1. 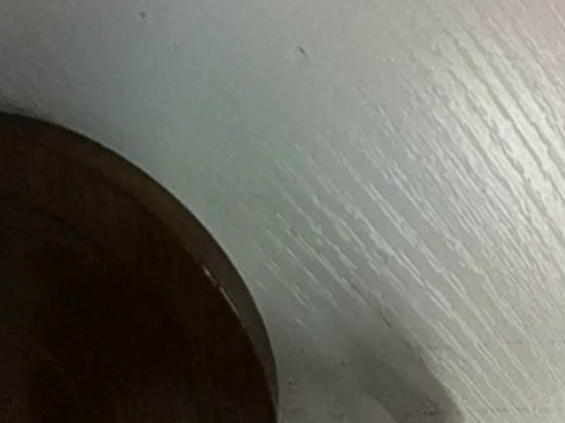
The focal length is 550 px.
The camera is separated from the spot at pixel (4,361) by 89 mm.
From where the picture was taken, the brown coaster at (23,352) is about 89 mm away.
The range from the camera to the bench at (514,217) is 87 mm.
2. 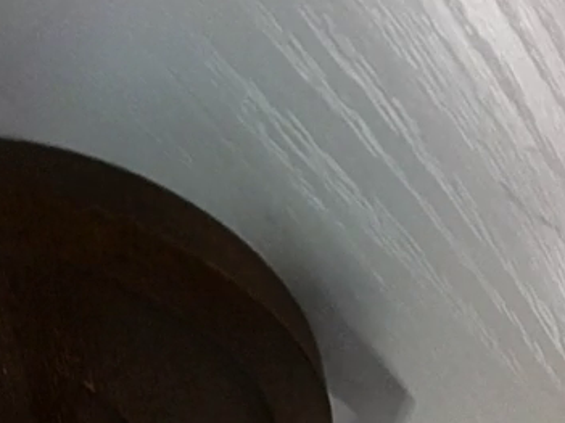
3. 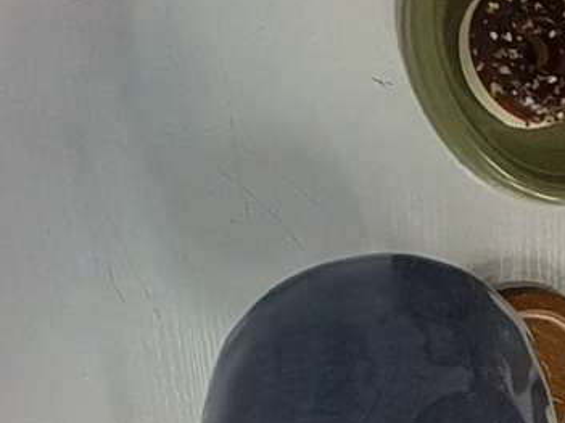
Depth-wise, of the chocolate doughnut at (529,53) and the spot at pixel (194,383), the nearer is the chocolate doughnut at (529,53).
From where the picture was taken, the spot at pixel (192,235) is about 252 mm away.
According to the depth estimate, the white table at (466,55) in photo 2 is 68 mm from the camera.
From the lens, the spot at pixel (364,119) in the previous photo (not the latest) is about 71 mm away.
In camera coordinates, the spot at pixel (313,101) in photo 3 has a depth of 248 mm.
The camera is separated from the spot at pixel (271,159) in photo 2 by 72 mm.
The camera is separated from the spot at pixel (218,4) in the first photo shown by 77 mm.
